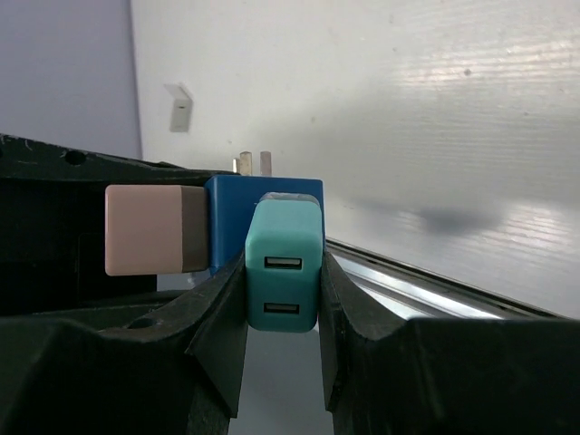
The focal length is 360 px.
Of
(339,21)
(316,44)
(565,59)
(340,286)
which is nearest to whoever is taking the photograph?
(340,286)

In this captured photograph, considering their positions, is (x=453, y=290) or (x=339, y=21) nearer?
(x=453, y=290)

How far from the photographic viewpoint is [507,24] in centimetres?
20.1

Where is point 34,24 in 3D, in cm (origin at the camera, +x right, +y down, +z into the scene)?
(-46.6, -34.1, 62.4)

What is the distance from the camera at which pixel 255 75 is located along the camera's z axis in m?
0.40

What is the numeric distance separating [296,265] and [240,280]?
0.81 inches

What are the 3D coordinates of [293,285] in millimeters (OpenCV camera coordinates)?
(-1, 24, 122)

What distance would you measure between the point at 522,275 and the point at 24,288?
0.922 feet

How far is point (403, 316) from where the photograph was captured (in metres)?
0.28

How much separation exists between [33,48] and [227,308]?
2.519 feet

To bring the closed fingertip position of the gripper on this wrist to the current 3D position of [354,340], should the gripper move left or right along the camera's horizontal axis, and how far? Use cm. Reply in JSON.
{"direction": "right", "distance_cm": 1.6}

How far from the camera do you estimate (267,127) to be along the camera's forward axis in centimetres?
39.5

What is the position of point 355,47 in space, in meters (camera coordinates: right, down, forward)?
(0.047, -0.137, 0.287)

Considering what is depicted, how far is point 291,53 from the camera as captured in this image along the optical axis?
1.141ft

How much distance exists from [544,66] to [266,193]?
167 millimetres

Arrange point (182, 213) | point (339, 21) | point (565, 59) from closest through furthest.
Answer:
point (182, 213), point (565, 59), point (339, 21)

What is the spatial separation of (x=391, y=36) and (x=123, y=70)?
0.66 metres

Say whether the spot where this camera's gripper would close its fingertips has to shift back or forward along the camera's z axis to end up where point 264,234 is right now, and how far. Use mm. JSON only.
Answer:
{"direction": "back", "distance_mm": 30}

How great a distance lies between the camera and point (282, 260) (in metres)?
0.12

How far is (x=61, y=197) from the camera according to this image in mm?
190

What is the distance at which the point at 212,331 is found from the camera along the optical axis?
3.28 inches

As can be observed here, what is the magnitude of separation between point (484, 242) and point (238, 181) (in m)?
0.16

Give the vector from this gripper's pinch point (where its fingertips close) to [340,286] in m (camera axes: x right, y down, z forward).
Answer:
(0.018, 0.002, -0.046)

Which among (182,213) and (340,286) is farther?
(182,213)

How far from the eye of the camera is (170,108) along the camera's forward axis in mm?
536

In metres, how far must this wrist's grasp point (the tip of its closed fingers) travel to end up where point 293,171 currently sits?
0.23
